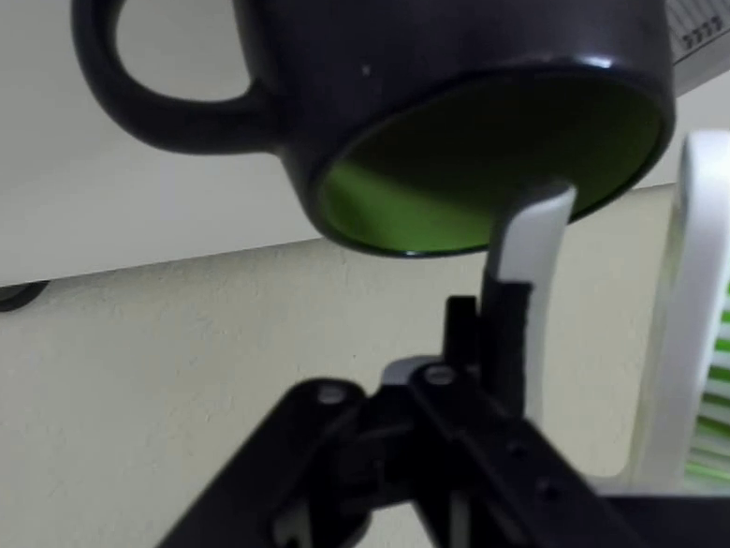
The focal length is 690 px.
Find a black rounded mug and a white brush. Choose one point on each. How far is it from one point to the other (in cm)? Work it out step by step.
Black rounded mug: at (450, 6), depth ≈ 12.8 cm
White brush: at (726, 324), depth ≈ 12.9 cm
Gap across the image ≈ 7.9 cm
Depth gap = 12.9 − 12.8 = 0.1 cm
Straight-line distance = √(gap across the image² + depth gap²) = √(7.9² + 0.1²) = 7.9 cm
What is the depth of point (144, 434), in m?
0.389
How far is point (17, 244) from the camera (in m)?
0.351
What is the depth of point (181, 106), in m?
0.152
